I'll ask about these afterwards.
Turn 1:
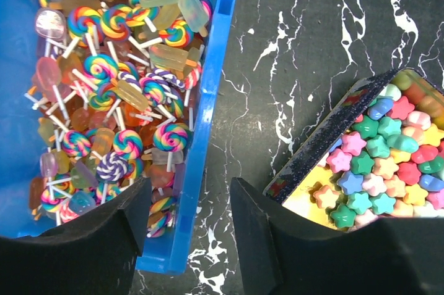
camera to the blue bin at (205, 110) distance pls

About 16.3 cm.

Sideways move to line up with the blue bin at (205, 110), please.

1.0 cm right.

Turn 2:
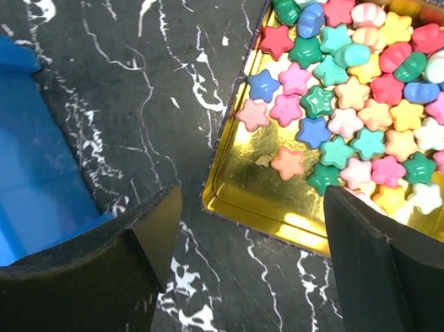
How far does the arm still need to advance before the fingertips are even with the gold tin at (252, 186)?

About 7.3 cm.

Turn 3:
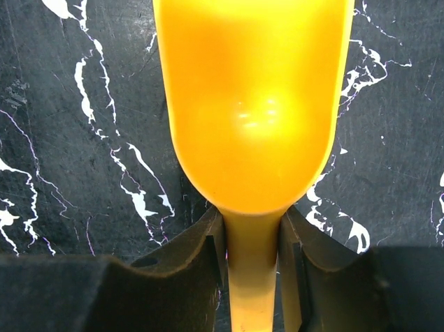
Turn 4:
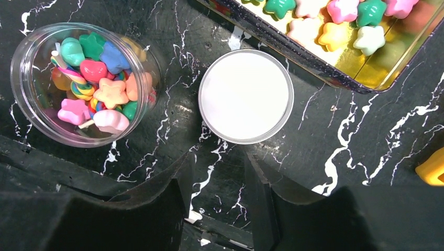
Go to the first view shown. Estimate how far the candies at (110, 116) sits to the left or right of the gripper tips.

6.6 cm left.

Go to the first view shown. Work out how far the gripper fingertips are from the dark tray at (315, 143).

About 15.5 cm.

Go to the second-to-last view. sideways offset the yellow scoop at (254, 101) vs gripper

0.1 cm right.

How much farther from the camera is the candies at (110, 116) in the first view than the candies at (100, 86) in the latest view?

5.8 cm.

